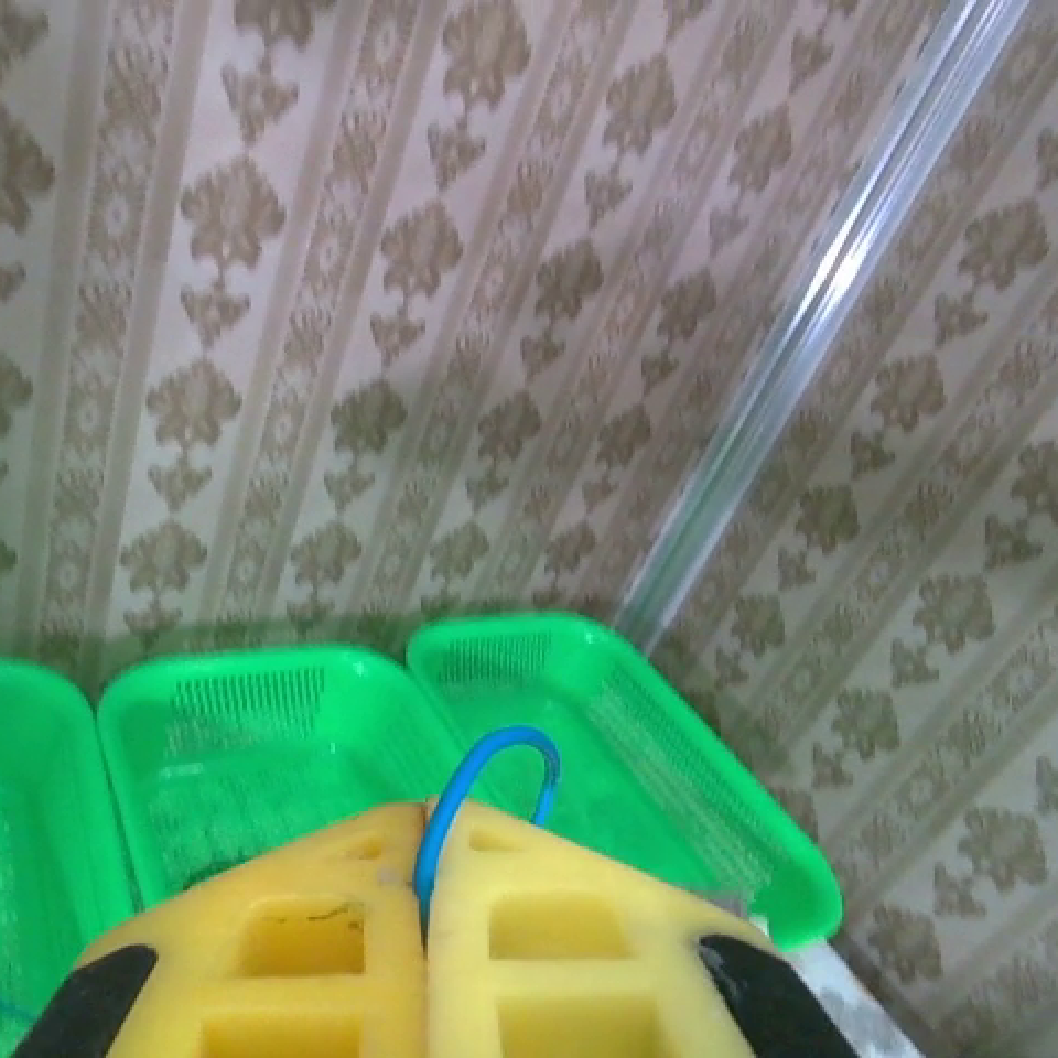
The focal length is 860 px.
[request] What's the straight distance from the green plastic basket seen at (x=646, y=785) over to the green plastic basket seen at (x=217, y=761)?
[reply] about 41.6 cm
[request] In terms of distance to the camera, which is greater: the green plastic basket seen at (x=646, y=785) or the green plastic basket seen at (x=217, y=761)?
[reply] the green plastic basket seen at (x=646, y=785)
